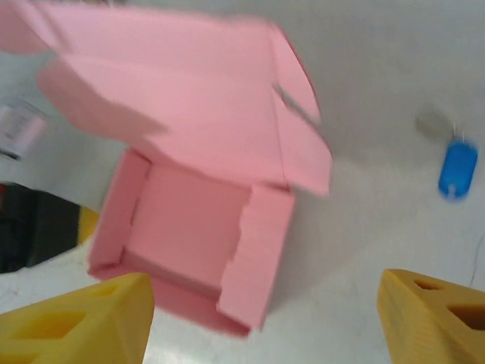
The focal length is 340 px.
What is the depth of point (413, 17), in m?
0.30
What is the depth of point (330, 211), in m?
0.28
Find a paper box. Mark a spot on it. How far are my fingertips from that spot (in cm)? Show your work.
Where the fingertips would meet: pixel (264, 290), depth ≈ 9.3 cm
Paper box: pixel (182, 87), depth ≈ 19.2 cm
Forward = object depth − fingertip depth = 19.2 − 9.3 = 9.9 cm
Right of the fingertips ≈ -4.5 cm
Down from the fingertips ≈ -7.9 cm
Straight-line distance = √(forward² + right² + down²) = √(9.9² + (-4.5)² + (-7.9)²) = 13.4 cm
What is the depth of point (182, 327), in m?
0.29
